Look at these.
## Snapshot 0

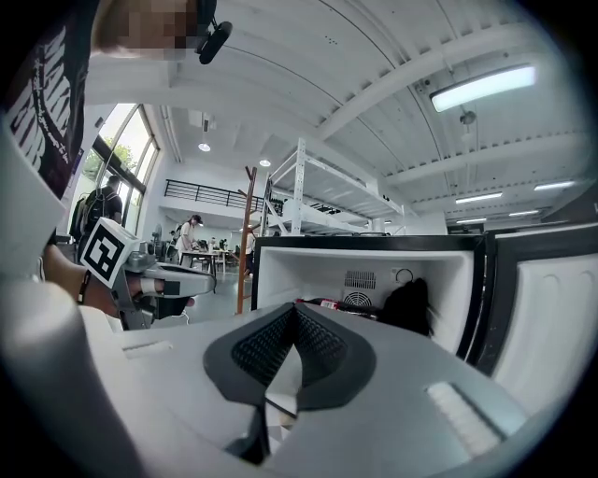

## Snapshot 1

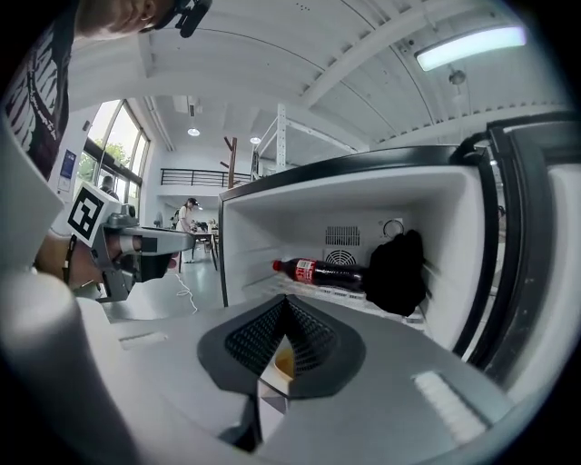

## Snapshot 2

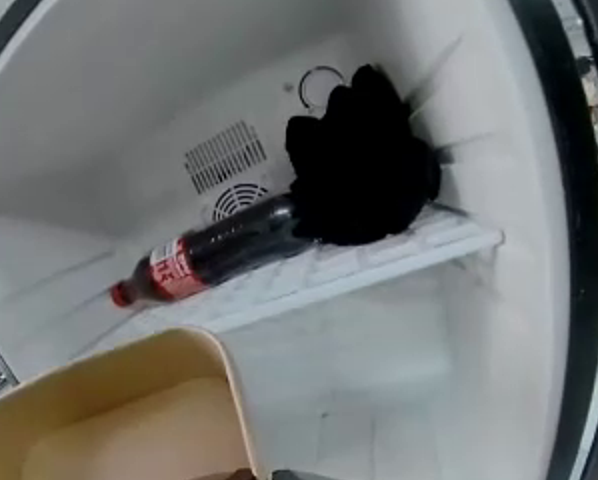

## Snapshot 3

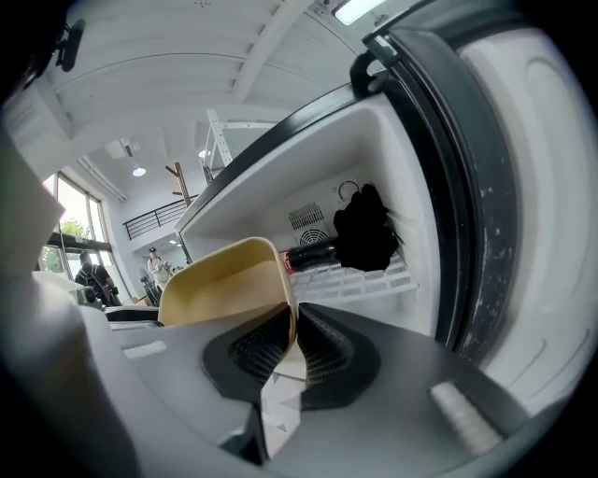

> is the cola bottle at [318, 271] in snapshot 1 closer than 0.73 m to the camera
Yes.
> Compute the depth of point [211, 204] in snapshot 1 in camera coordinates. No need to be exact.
5.7 m.
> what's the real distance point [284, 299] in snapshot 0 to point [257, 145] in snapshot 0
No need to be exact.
5.2 m.
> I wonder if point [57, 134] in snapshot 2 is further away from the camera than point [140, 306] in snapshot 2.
No.
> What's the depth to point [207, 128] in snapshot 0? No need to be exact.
3.4 m.
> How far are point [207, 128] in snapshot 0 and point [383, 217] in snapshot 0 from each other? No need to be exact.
5.5 m.
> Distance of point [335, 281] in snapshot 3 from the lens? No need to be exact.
0.2 m.
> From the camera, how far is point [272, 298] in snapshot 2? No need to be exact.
0.2 m.
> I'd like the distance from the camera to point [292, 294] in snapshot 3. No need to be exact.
0.1 m.
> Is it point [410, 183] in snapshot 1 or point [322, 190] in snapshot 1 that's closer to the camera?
Point [410, 183] in snapshot 1.
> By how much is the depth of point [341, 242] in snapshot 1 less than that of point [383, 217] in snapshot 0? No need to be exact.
1.9 m.
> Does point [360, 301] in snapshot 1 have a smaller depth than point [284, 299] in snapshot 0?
Yes.
